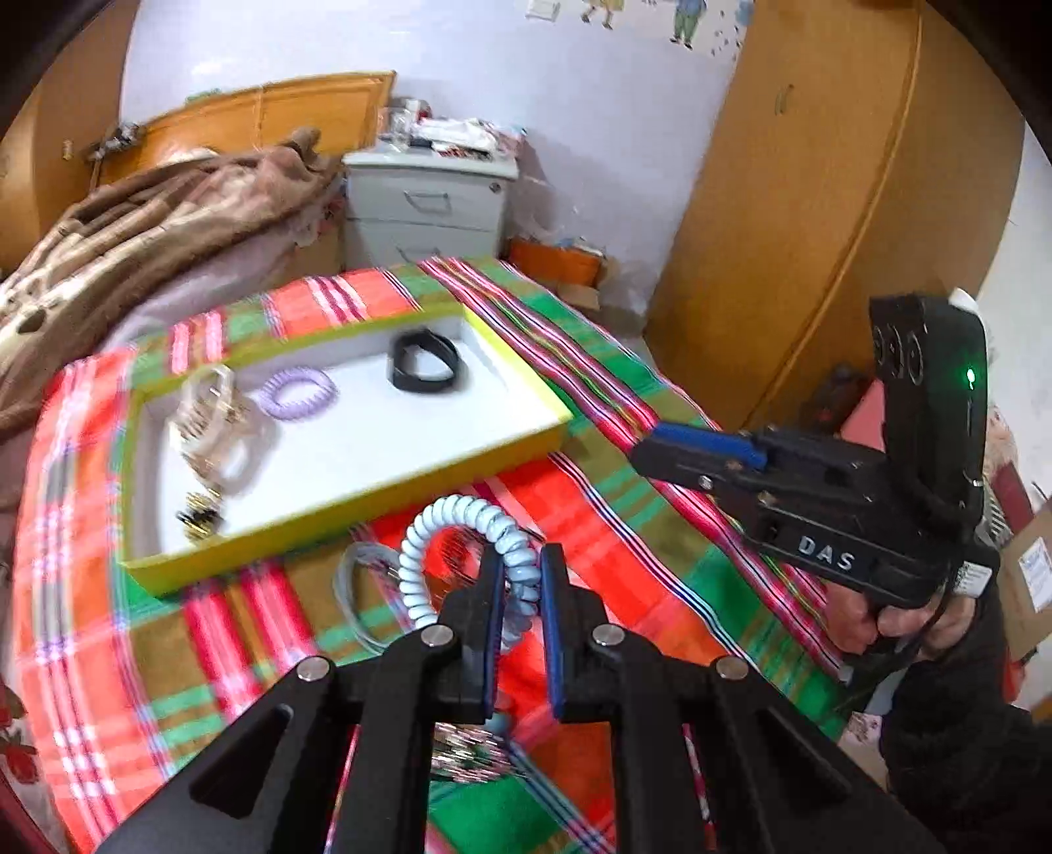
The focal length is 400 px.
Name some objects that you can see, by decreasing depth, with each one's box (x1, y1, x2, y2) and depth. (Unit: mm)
- orange box: [509, 238, 602, 288]; 1127 mm
- gray nightstand: [343, 145, 518, 269]; 787 mm
- black wristband: [389, 328, 461, 393]; 310 mm
- purple spiral hair tie: [259, 367, 338, 421]; 258 mm

